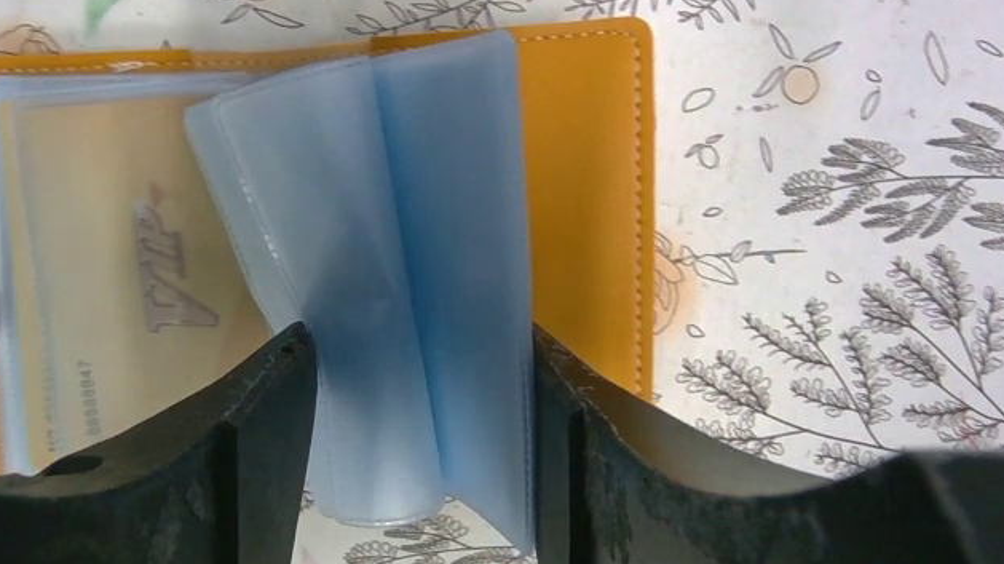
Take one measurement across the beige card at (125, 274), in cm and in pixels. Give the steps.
Real size ≈ 5.1 cm
Opposite edges: (15, 286), (236, 263)
Size in pixels = √((236 − 15)² + (286 − 263)²) = 222 px
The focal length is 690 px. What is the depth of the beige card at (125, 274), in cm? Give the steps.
Depth = focal length × real size / size in pixels = 690 × 5.1 / 222 = 15.9 cm
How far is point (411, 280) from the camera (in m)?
0.152
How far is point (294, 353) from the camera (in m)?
0.126
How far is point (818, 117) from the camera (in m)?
0.168
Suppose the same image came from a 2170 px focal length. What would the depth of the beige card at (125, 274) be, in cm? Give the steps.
Depth = focal length × real size / size in pixels = 2170 × 5.1 / 222 = 49.9 cm
